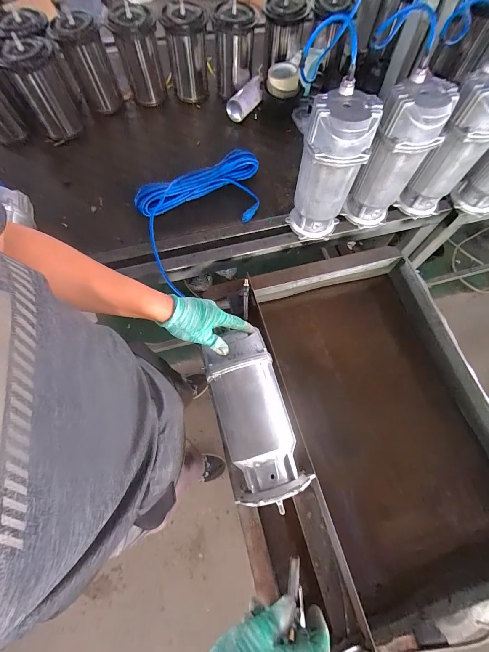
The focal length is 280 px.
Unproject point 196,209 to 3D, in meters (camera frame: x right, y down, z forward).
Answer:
(-0.138, -0.336, 0.813)

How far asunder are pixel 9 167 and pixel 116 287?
918mm

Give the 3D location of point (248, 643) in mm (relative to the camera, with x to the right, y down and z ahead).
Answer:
(4, 329, 291)

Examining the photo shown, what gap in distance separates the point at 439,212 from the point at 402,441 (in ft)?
2.162

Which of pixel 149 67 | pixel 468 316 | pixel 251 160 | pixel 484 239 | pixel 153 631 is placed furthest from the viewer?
pixel 484 239

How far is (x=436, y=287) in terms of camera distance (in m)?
1.675

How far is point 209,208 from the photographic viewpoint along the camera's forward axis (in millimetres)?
818

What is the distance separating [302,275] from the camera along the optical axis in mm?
732

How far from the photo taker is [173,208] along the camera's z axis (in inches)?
31.23

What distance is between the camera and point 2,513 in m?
0.169

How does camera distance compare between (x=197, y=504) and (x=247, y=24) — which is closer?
(x=247, y=24)

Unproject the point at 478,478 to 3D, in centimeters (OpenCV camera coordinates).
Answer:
(55.1, 35.8, 66.3)

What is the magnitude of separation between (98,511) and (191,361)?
3.978 ft

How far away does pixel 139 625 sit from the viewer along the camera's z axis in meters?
1.135

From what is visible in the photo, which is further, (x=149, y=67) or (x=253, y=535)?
(x=149, y=67)

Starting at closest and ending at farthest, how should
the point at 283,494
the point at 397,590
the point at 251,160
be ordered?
the point at 283,494 → the point at 397,590 → the point at 251,160

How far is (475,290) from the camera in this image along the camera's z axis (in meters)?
1.658

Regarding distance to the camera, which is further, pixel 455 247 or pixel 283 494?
pixel 455 247

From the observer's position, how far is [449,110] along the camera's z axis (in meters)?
0.526

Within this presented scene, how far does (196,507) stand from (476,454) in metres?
1.050

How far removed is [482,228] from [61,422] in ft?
8.073

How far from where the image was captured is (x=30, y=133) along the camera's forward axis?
2.969ft

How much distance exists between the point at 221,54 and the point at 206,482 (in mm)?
1688
